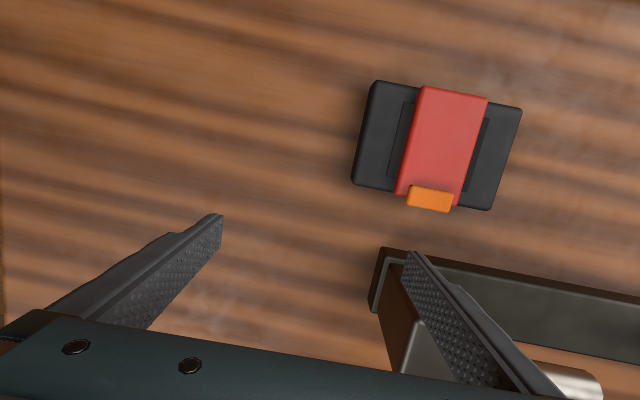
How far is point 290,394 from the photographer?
61 millimetres

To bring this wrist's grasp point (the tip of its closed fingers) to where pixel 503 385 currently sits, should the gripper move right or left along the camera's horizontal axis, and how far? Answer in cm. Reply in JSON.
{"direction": "right", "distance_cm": 6.5}

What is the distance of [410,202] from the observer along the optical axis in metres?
0.263

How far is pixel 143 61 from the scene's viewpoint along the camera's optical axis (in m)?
0.302

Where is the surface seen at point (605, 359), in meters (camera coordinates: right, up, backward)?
(0.343, -0.192, -0.352)

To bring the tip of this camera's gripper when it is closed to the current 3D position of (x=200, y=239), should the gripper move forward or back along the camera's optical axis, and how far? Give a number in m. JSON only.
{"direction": "back", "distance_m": 0.046}

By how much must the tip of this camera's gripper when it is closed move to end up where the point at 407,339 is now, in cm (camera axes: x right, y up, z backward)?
(6.8, -6.8, -0.9)

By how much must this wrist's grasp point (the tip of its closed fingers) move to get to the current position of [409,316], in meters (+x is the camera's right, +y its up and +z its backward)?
(0.070, -0.052, -0.012)

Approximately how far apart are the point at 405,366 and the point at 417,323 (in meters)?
0.036

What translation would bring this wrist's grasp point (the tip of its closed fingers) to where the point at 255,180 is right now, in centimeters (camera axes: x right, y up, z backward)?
(-6.7, 5.6, -11.8)

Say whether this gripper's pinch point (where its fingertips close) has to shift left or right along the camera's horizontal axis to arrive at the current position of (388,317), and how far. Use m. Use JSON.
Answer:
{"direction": "right", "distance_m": 0.066}

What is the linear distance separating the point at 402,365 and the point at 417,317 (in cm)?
4.0

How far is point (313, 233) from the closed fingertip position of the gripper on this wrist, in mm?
128

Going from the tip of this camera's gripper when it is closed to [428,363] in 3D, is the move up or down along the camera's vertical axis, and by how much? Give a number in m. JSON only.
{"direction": "down", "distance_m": 0.085}

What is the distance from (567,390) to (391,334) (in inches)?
4.74

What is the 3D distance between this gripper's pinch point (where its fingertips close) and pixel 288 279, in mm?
157

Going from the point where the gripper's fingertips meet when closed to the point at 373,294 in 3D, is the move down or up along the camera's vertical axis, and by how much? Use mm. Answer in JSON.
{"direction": "down", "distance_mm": 68}

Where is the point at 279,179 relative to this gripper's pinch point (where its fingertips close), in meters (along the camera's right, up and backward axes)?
(-0.041, 0.057, -0.117)

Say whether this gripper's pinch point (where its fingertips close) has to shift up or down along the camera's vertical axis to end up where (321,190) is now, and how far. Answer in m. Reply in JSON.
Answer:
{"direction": "up", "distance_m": 0.045}

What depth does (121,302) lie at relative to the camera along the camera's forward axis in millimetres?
96
